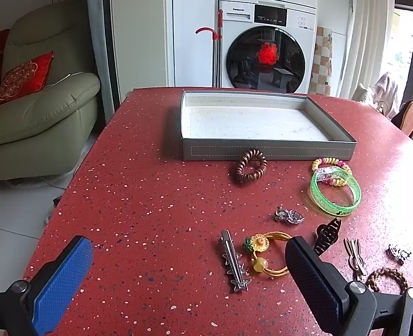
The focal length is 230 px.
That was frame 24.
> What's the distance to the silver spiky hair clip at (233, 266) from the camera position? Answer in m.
0.194
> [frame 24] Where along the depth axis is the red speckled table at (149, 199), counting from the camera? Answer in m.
0.270
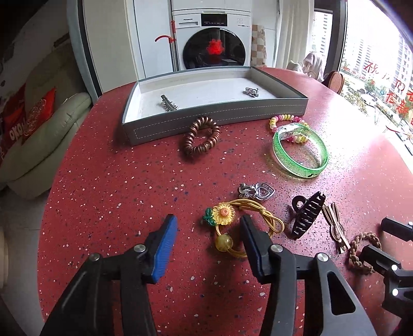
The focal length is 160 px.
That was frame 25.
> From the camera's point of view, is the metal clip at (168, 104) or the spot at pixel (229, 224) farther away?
metal clip at (168, 104)
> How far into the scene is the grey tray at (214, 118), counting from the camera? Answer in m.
0.200
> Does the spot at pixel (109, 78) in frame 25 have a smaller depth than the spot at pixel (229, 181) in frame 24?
No
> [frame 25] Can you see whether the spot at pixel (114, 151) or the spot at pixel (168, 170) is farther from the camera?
spot at pixel (114, 151)
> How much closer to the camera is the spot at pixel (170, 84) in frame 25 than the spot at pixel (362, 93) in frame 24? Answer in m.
0.552
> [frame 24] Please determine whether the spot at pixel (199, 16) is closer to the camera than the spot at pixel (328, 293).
No
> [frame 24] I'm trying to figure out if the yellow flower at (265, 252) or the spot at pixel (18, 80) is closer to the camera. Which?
yellow flower at (265, 252)
